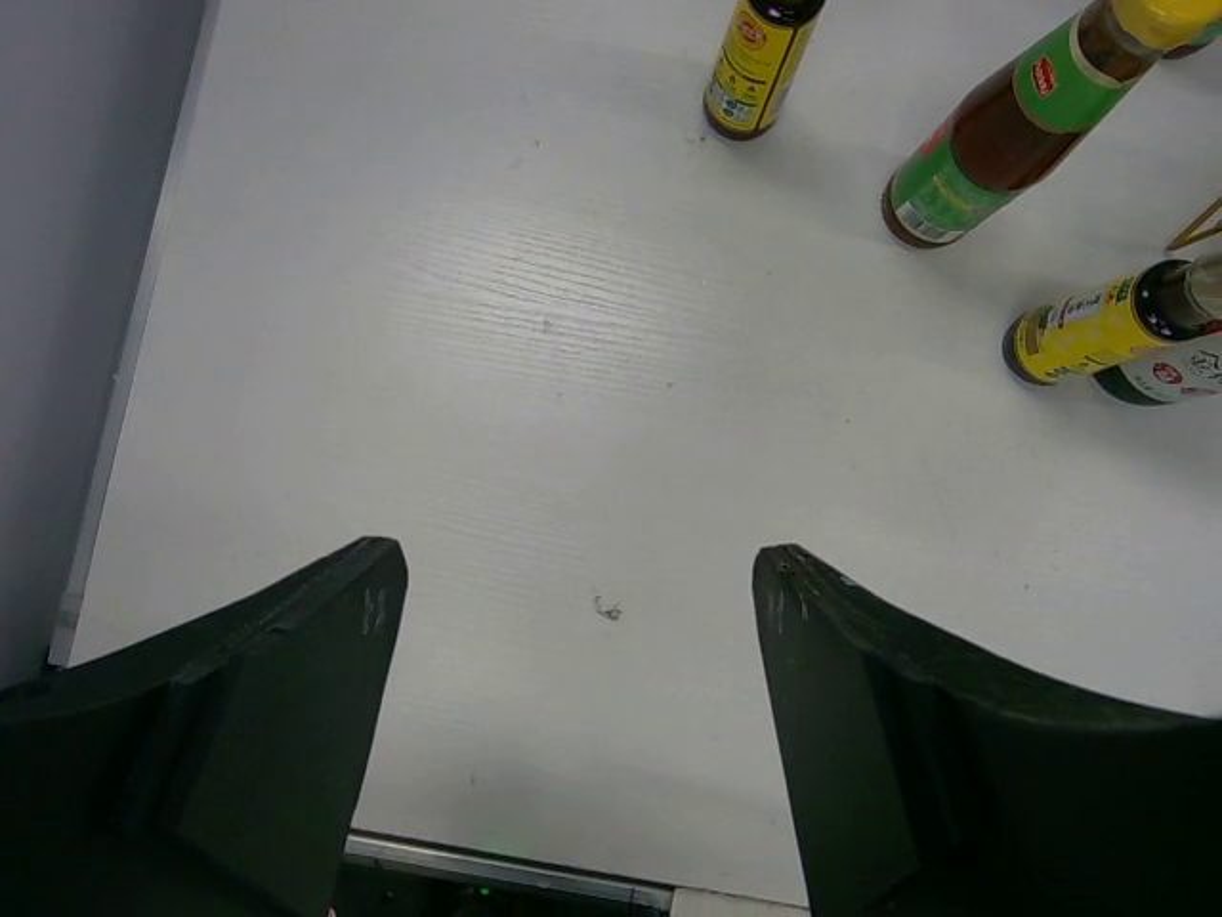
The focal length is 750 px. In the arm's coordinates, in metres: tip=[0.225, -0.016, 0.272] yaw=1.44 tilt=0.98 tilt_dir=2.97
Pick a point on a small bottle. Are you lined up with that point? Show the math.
Small bottle: at (770, 62)
Going straight down, the gripper lands at: (569, 547)
Error right in the image ≈ 0.093 m
Error up in the image ≈ 0.230 m
Image right, in the arm's axes = (cos(yaw), sin(yaw)) = (cos(1.44), sin(1.44)) = (0.130, 0.991)
Image up, in the arm's axes = (-sin(yaw), cos(yaw)) = (-0.991, 0.130)
Move = error right × image right + error up × image up = 0.093 × (0.130, 0.991) + 0.230 × (-0.991, 0.130) = (-0.216, 0.122) m
New position = tip + move = (0.225, -0.016) + (-0.216, 0.122) = (0.009, 0.106) m
Distance to move = √((-0.216)² + 0.122²) = 0.248 m
Lined up (within 0.02 m)? 0.248 ≥ 0.02, so no
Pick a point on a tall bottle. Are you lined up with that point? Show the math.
Tall bottle: at (1020, 123)
Going straight down, the gripper lands at: (569, 547)
Error right in the image ≈ 0.184 m
Error up in the image ≈ 0.176 m
Image right, in the arm's axes = (cos(yaw), sin(yaw)) = (cos(1.44), sin(1.44)) = (0.130, 0.991)
Image up, in the arm's axes = (-sin(yaw), cos(yaw)) = (-0.991, 0.130)
Move = error right × image right + error up × image up = 0.184 × (0.130, 0.991) + 0.176 × (-0.991, 0.130) = (-0.150, 0.205) m
New position = tip + move = (0.225, -0.016) + (-0.150, 0.205) = (0.075, 0.189) m
Distance to move = √((-0.150)² + 0.205²) = 0.254 m
Lined up (within 0.02 m)? 0.254 ≥ 0.02, so no
